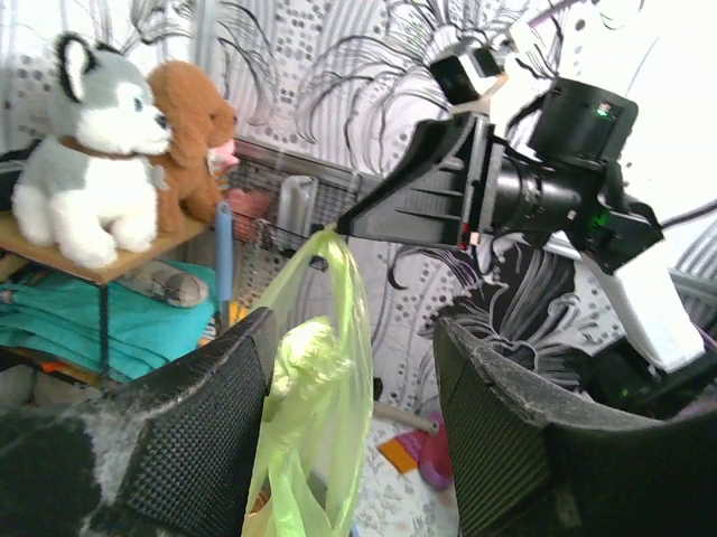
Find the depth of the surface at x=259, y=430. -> Approx. 127 mm.
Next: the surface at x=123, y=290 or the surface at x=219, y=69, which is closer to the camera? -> The surface at x=123, y=290.
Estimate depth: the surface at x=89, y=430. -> Approx. 48 mm.
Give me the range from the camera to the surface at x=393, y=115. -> Approx. 789 mm.
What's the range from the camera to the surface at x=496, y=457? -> Approx. 80 mm.
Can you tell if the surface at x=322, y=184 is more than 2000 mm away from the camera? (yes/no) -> No.
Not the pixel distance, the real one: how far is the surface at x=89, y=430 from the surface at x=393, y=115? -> Approx. 809 mm.
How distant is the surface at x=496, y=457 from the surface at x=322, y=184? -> Approx. 804 mm.
